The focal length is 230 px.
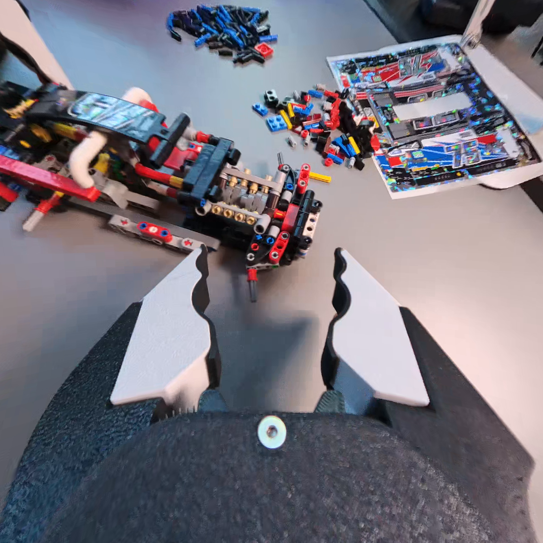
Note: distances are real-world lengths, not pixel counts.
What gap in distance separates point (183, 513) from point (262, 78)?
33.7 cm

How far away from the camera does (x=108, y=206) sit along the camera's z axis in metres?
0.176

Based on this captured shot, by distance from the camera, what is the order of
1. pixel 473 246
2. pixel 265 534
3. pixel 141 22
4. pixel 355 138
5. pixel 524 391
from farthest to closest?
1. pixel 141 22
2. pixel 355 138
3. pixel 473 246
4. pixel 524 391
5. pixel 265 534

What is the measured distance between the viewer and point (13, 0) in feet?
0.512

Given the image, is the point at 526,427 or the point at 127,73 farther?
the point at 127,73

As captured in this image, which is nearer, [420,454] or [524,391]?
[420,454]

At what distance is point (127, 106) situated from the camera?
135 millimetres

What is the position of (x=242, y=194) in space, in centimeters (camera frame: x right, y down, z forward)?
(-2.0, -5.5, 16.3)

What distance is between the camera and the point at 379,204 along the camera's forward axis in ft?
0.687

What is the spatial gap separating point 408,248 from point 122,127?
0.718 ft

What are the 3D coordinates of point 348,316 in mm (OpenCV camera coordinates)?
(28, 16, 84)

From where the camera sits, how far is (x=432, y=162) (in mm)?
229

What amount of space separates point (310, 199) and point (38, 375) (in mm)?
209

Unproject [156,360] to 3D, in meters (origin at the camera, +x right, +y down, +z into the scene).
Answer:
(-0.034, 0.026, 0.069)

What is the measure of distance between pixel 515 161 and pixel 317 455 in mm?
327

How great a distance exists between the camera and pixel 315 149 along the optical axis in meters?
0.227

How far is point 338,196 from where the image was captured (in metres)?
0.210

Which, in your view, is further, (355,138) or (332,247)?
(355,138)

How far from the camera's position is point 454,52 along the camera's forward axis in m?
0.272

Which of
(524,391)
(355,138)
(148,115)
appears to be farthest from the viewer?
(355,138)

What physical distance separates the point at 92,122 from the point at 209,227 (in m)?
0.086

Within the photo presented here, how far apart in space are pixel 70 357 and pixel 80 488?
143 mm

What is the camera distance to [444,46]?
27.7 centimetres
